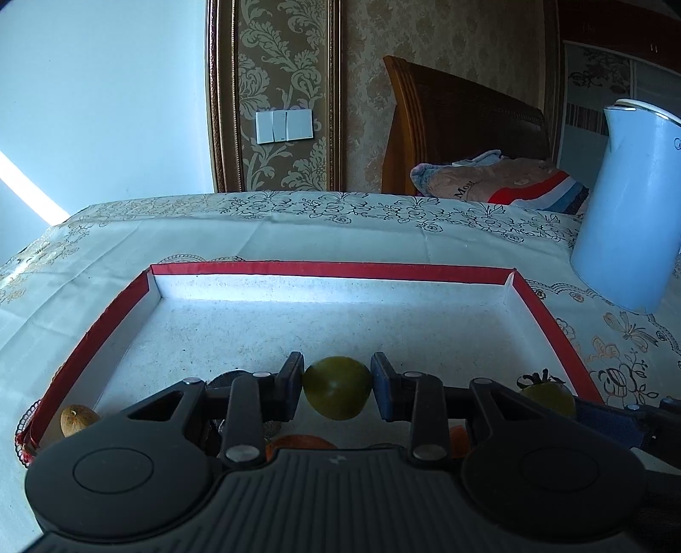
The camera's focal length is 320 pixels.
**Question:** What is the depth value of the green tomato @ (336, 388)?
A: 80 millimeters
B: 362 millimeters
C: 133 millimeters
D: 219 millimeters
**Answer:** C

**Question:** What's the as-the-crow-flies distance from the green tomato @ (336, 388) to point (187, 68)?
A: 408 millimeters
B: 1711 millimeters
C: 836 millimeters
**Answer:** C

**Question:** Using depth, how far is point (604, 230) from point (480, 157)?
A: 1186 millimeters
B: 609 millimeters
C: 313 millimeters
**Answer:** A

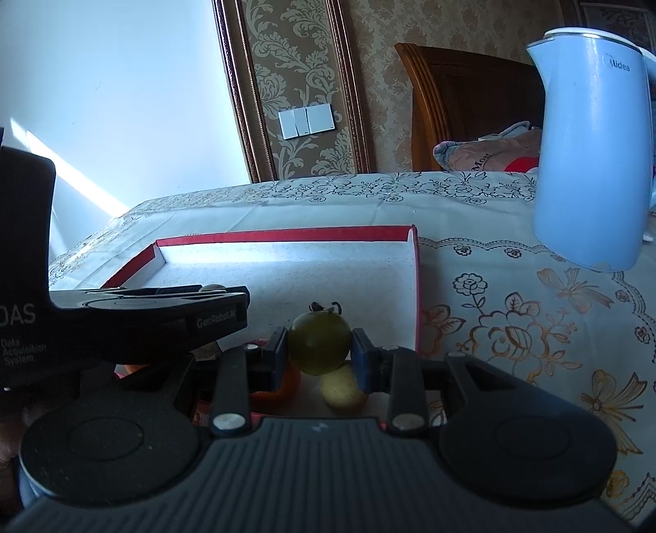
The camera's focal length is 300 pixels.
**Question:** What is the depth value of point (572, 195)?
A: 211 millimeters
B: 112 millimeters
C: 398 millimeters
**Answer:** A

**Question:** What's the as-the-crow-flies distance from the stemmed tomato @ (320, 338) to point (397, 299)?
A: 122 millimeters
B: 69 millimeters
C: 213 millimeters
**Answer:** A

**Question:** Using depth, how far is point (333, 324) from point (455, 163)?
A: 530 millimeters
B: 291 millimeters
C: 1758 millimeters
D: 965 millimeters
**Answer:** D

